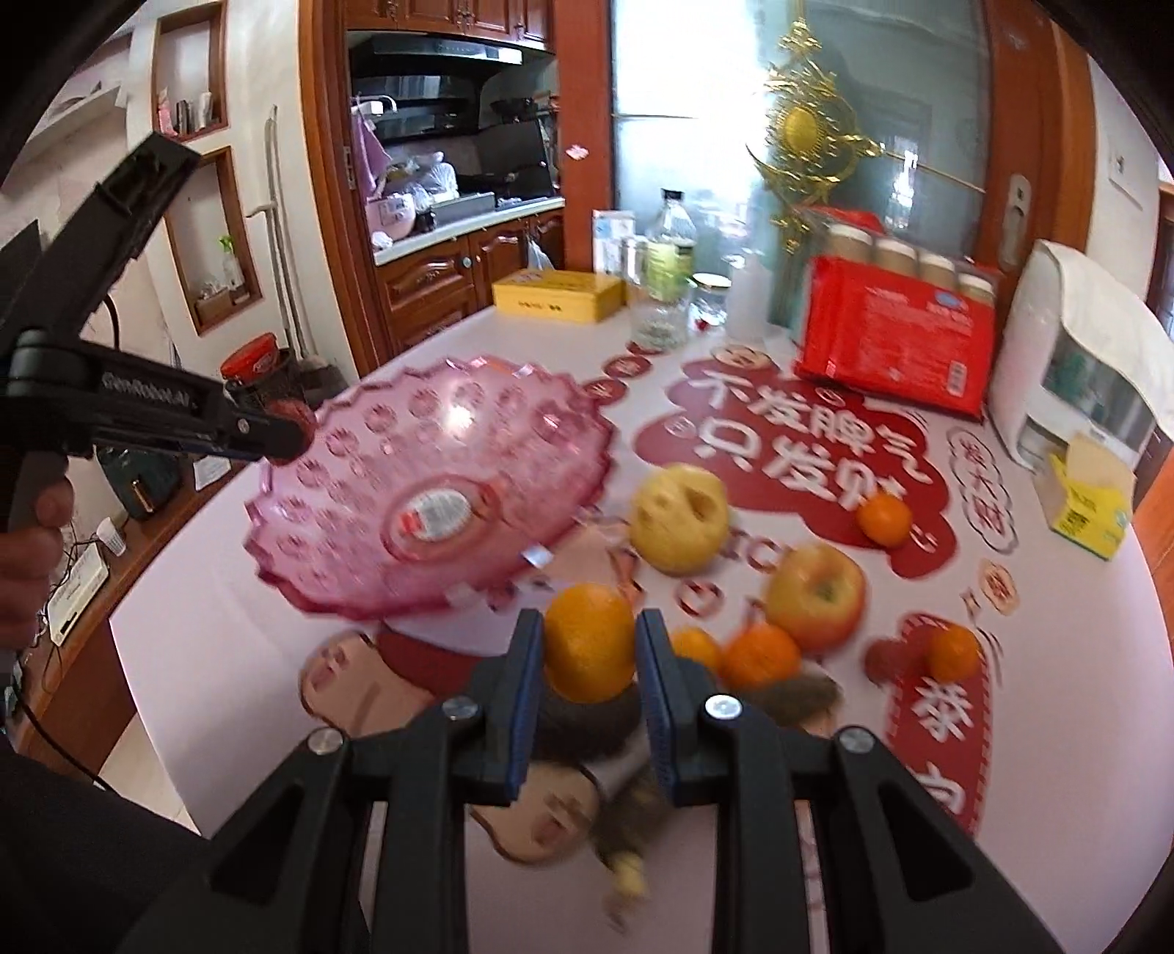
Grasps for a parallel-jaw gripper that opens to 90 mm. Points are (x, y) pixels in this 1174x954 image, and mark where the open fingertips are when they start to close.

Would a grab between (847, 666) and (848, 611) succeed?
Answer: No

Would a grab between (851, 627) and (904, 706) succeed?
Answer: Yes

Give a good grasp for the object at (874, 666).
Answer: [[867, 710], [886, 629]]

